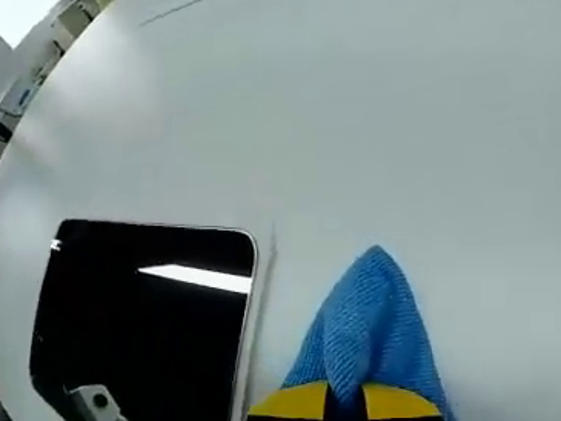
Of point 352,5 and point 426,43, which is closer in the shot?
point 426,43

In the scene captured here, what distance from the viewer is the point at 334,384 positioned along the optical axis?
0.296ft

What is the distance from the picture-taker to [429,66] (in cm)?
18.0

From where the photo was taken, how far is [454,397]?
0.334 ft

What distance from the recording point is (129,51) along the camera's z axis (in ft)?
1.294

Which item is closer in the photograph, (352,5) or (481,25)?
(481,25)

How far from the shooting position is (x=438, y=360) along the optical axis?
11.1cm

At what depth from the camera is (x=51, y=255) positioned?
24.4 cm

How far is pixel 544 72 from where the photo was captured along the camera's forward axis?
148 mm

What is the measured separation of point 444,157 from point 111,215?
9.05 inches

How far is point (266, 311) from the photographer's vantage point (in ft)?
0.485

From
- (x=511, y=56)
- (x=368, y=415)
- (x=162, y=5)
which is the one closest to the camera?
(x=368, y=415)

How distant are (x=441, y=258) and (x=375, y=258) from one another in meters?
0.036

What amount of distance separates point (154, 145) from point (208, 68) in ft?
0.281

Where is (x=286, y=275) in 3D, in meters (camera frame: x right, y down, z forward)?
(0.003, 0.031, 0.152)

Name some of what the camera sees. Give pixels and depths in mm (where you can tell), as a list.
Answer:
- blue cleaning cloth [363,338]: 98 mm
- dark rectangular mirror [139,335]

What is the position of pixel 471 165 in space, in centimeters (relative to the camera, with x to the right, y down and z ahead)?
(9.5, -2.5, 14.2)

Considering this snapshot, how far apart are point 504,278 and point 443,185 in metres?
0.055
